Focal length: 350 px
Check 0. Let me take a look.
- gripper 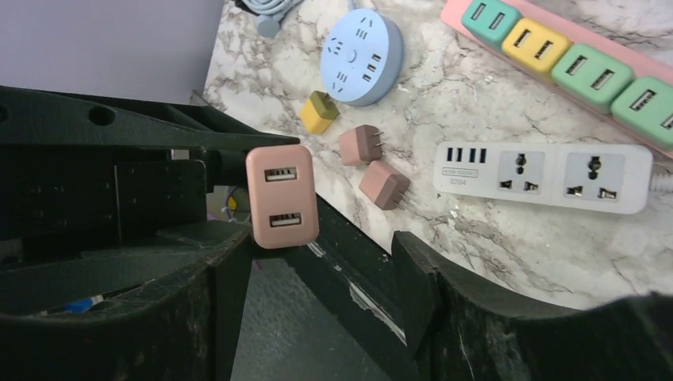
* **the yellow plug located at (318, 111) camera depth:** 45.1 centimetres
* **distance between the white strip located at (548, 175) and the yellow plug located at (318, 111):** 28.0 centimetres
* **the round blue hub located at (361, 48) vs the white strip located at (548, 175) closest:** the white strip
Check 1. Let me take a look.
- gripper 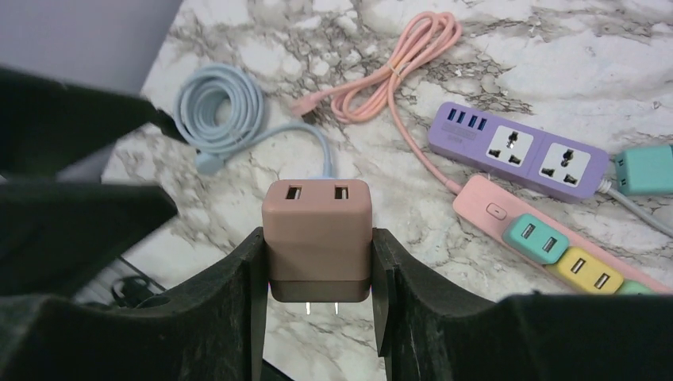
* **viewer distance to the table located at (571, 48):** 35.4 centimetres
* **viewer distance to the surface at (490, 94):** 37.3 centimetres
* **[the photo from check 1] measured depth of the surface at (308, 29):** 46.5 centimetres
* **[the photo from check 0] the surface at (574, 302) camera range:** 28.0 centimetres
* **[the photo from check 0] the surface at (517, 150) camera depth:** 28.2 centimetres
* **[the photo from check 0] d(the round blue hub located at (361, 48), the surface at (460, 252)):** 25.2 centimetres
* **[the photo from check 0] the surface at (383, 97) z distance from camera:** 41.1 centimetres
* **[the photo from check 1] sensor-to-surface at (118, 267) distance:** 50.0 centimetres
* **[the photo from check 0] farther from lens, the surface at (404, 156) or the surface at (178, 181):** the surface at (404, 156)
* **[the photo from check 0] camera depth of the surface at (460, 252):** 34.8 centimetres
